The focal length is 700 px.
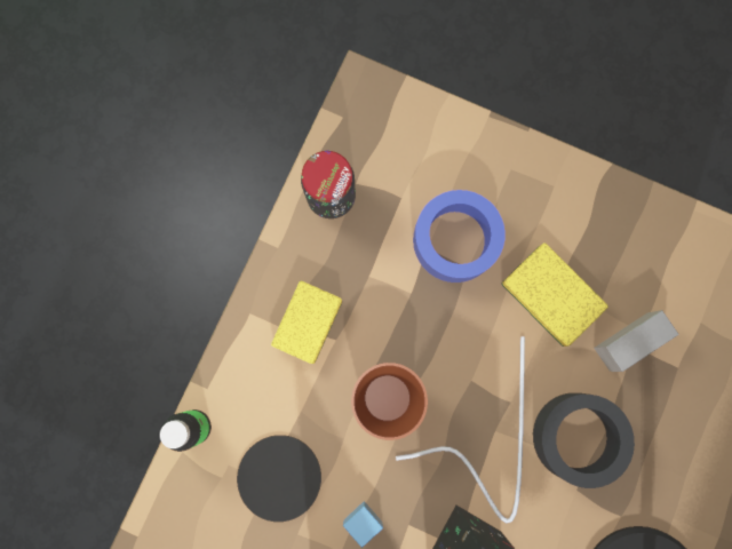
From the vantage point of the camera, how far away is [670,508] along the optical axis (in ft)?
2.837

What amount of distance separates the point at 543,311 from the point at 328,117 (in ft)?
1.238

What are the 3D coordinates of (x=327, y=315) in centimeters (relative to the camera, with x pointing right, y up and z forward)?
(-4.7, -5.0, 86.5)

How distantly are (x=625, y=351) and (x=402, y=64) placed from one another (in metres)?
1.080

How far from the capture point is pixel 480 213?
868 millimetres

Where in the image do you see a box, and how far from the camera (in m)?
(636, 341), 0.844 m

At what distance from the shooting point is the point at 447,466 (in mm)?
871

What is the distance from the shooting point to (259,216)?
165.9 cm

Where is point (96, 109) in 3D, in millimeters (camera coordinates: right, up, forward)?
(-653, 401, 1693)

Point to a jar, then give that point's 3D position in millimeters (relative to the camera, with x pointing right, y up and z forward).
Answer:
[328, 184], at (-43, 105, 813)

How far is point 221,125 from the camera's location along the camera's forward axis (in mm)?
1688

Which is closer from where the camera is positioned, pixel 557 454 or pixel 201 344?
pixel 557 454

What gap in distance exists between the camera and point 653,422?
2.881 feet

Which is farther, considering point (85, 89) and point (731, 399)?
point (85, 89)

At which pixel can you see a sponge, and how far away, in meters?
[555, 295], 0.874 meters

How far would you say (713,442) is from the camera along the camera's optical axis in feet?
2.870

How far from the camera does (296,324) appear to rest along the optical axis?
0.863 meters

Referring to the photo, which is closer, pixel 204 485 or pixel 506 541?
pixel 506 541

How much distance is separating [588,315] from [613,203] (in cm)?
15.8

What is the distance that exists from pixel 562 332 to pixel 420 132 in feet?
1.042

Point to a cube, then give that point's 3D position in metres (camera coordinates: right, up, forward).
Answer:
(363,524), at (-0.003, -0.297, 0.830)
